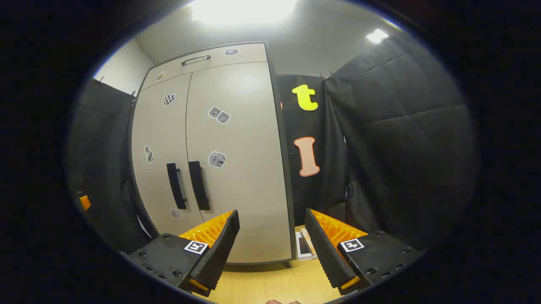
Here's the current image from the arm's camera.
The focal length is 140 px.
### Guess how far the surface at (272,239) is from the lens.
roughly 0.332 m

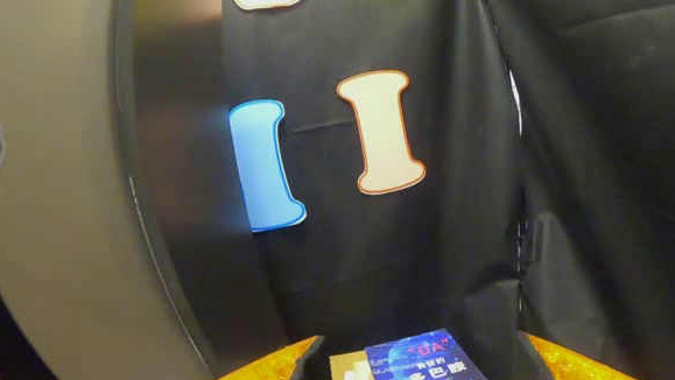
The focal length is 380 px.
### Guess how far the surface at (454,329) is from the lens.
roughly 0.967 m

